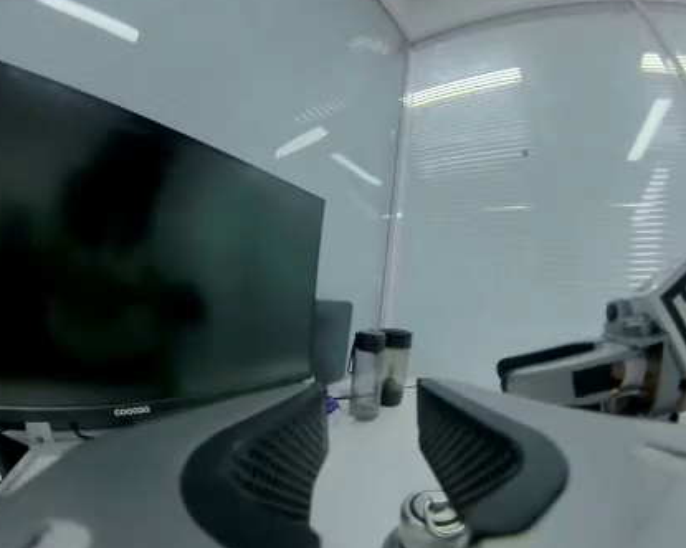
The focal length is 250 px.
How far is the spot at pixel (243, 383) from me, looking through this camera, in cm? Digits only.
36.4
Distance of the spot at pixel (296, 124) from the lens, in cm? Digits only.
59.2
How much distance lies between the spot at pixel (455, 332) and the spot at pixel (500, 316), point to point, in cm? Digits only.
15.7
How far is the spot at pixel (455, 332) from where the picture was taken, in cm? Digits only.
76.4
